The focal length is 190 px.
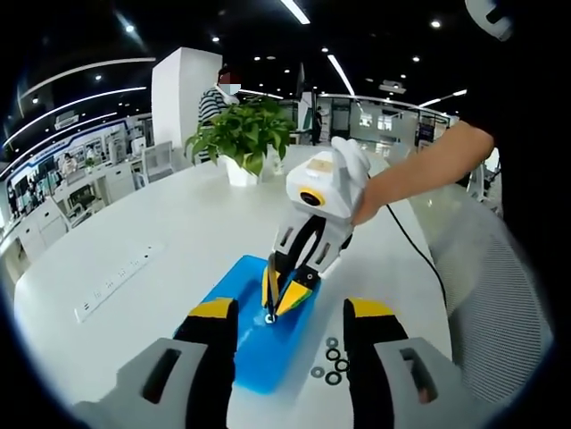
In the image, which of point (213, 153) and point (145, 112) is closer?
point (213, 153)

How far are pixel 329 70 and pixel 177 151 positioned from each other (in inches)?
167.74

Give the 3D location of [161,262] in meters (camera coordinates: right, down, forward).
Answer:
(-0.266, 0.099, 0.318)

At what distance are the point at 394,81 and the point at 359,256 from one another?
5858mm

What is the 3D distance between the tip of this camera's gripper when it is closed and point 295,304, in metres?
0.085

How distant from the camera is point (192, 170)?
0.989 meters

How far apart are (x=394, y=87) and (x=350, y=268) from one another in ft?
19.943

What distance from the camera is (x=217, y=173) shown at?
0.878 meters

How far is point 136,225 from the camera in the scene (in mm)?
440

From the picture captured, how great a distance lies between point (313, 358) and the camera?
17.7 cm

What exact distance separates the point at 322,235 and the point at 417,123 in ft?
21.282

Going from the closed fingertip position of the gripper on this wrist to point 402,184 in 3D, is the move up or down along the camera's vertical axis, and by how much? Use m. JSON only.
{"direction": "up", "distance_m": 0.102}

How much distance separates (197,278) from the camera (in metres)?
0.292

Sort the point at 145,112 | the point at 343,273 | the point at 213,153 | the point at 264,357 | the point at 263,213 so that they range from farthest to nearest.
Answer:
the point at 145,112
the point at 213,153
the point at 263,213
the point at 343,273
the point at 264,357

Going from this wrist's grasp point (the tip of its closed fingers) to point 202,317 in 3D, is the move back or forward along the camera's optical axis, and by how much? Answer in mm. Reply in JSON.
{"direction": "back", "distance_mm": 39}

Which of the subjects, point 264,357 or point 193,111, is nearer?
point 264,357

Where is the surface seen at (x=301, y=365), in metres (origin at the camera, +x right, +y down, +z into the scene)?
(0.014, 0.178, 0.169)

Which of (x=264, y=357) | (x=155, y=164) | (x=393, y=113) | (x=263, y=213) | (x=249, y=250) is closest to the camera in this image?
(x=264, y=357)

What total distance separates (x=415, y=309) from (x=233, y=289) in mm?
283

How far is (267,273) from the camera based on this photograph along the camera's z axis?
0.212 m

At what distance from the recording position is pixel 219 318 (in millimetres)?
78

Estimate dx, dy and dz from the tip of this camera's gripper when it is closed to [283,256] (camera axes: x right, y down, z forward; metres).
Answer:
(-0.010, -0.010, 0.103)

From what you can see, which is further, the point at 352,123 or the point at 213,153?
the point at 352,123

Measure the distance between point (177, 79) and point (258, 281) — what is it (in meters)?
3.461

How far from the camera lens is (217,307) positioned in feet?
0.291

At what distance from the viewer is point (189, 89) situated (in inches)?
92.91

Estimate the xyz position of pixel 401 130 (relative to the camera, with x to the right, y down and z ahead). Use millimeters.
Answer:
(3582, -2658, 4761)
